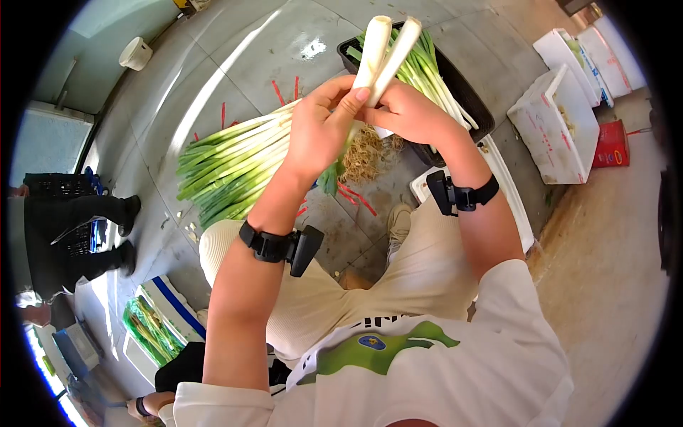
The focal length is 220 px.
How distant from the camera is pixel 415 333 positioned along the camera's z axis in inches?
11.06

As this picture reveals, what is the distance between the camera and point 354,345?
300 millimetres

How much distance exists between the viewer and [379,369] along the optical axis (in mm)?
261

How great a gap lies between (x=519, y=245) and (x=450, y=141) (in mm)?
201

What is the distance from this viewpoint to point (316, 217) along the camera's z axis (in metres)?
0.80

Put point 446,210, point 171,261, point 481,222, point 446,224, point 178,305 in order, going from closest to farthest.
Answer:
point 481,222
point 446,210
point 446,224
point 178,305
point 171,261

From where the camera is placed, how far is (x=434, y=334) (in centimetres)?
25.7

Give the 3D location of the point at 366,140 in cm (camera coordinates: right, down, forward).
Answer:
(8.7, -28.1, 72.3)

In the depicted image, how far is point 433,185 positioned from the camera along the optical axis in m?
0.32

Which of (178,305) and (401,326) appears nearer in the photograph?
(401,326)

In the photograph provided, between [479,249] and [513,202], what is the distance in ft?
2.52

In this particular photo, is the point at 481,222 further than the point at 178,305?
No

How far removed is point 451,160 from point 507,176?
2.538 feet

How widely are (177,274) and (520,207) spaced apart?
1.64m

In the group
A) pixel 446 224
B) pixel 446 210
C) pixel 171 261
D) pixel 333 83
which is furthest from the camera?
pixel 171 261

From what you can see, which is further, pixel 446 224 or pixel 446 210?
pixel 446 224

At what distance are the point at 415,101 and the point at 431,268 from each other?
306 mm

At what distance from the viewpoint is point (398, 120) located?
0.792ft

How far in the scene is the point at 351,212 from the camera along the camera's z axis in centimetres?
79.4

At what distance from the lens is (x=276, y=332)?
0.37 metres

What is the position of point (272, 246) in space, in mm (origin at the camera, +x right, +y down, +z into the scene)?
(-85, 31, 260)

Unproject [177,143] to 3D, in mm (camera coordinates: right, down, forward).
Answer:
(-756, -358, 753)

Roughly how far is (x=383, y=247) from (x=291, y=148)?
62.7 centimetres
